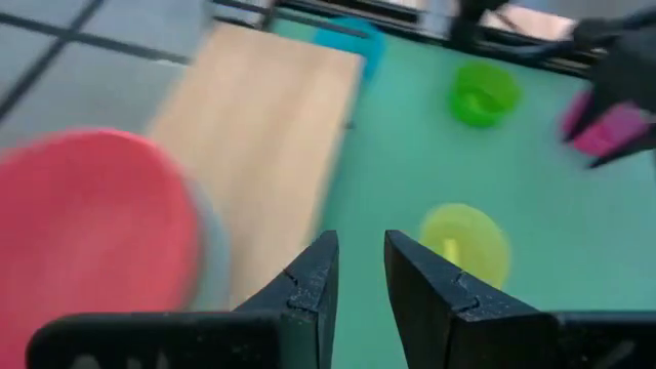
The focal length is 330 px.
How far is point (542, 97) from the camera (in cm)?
61.7
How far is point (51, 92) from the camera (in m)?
1.370
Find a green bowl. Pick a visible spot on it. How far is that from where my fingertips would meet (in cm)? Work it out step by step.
Where the fingertips would meet: at (361, 246), depth ≈ 11.0 cm
Green bowl: at (484, 96), depth ≈ 59.8 cm
Forward = object depth − fingertip depth = 59.8 − 11.0 = 48.8 cm
Right of the fingertips ≈ 26.8 cm
Down from the fingertips ≈ -18.4 cm
Distance = √(forward² + right² + down²) = √(48.8² + 26.8² + (-18.4)²) = 58.6 cm
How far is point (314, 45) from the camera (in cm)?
42.2
